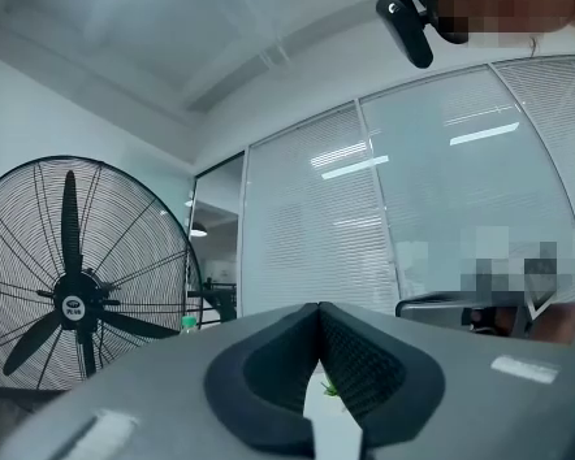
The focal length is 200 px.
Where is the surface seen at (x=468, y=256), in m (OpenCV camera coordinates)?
(0.915, 0.166, 0.753)

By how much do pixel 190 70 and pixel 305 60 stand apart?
148.9cm

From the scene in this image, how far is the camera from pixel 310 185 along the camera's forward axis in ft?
4.559

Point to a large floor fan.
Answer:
(68, 272)

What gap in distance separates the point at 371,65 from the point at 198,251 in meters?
2.532

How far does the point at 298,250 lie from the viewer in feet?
4.393

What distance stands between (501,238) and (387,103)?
1.189m

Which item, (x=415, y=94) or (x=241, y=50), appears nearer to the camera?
(x=415, y=94)

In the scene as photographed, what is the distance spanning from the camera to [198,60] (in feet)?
6.080

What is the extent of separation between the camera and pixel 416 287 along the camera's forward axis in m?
0.884

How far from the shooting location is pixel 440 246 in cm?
84.7

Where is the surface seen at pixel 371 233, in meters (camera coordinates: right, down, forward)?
(0.485, 0.026, 1.075)

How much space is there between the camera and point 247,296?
59.43 inches

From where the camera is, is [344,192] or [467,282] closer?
[467,282]

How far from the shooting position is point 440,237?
2.803 feet

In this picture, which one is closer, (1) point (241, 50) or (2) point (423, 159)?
(2) point (423, 159)

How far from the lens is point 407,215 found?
3.185 feet

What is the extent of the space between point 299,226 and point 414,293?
0.833 m
